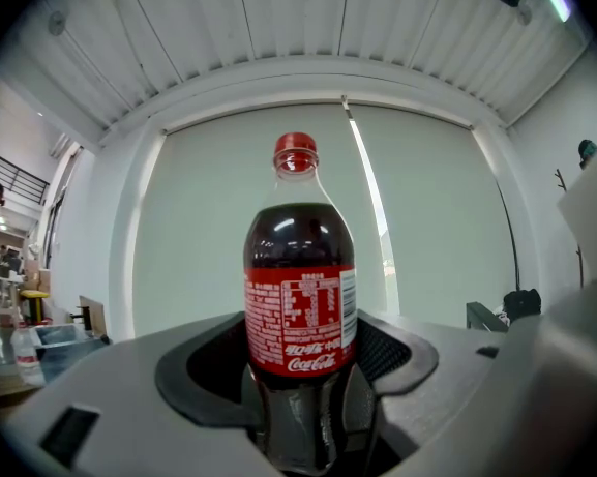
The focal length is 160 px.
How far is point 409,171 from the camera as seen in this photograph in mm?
963

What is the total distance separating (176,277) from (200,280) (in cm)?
19.4

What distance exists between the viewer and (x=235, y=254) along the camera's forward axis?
34.49 inches

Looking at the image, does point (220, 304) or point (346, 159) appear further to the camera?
point (346, 159)

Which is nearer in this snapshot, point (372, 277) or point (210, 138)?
point (372, 277)

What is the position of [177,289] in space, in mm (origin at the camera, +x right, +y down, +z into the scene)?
(-774, 323, 835)

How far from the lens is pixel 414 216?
2.903 ft

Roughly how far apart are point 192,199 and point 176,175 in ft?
1.126

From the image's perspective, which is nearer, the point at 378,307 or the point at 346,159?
the point at 378,307

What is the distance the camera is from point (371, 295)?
79.8 cm

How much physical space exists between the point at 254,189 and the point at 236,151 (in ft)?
1.300

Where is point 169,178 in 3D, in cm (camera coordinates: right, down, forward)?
(-106.5, -49.2, 103.4)

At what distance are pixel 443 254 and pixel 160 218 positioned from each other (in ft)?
6.624

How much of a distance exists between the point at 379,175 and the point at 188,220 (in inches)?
52.46

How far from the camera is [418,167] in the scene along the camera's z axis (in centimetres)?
97.2

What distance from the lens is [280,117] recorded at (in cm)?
112.1

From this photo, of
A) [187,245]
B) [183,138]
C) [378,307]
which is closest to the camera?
[378,307]

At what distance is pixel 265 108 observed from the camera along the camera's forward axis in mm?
1164

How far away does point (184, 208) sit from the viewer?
0.960 metres

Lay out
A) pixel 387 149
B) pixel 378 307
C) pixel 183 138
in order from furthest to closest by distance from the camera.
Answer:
pixel 183 138
pixel 387 149
pixel 378 307

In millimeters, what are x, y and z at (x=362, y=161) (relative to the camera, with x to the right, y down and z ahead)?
(449, -541, 989)

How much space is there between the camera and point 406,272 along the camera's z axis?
81.0 centimetres

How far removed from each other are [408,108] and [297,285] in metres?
2.029
